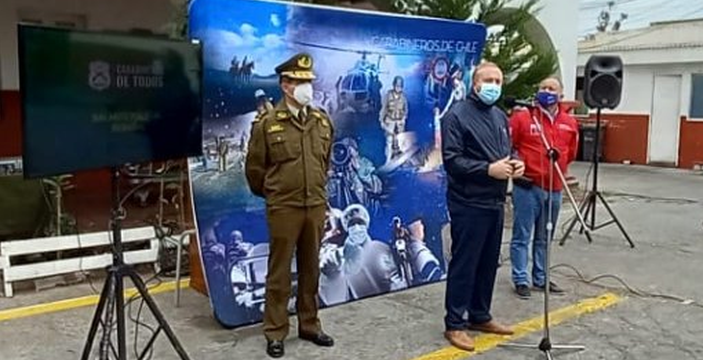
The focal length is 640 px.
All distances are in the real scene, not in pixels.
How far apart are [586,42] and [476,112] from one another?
26.5 metres

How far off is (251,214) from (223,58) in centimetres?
116

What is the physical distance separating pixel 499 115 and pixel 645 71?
712 inches

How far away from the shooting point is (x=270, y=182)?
13.4ft

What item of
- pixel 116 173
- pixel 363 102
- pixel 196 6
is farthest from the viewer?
pixel 363 102

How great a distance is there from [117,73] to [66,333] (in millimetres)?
2150

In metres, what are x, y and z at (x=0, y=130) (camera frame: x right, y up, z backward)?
(-4.54, 0.64, -8.03)

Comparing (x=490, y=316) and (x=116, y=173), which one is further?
(x=490, y=316)

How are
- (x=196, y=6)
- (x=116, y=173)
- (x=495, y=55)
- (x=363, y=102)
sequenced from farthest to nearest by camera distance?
(x=495, y=55)
(x=363, y=102)
(x=196, y=6)
(x=116, y=173)

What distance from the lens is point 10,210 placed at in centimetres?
628

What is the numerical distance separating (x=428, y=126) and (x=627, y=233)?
3.81 meters

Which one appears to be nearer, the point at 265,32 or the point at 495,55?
the point at 265,32

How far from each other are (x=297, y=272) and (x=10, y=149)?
559 cm

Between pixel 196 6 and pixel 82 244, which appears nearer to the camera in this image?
pixel 196 6

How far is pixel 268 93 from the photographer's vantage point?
461cm

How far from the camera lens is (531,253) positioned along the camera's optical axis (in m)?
5.97

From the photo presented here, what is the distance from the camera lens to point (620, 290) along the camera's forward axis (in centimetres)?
594

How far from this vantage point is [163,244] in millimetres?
5786

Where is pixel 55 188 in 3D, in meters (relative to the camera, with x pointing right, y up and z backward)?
(-2.87, -0.08, -6.08)

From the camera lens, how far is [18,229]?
637 centimetres

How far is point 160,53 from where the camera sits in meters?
3.62

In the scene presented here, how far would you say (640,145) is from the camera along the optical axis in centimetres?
1700

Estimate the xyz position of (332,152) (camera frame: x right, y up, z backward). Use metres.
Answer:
(-0.16, 0.23, -5.09)
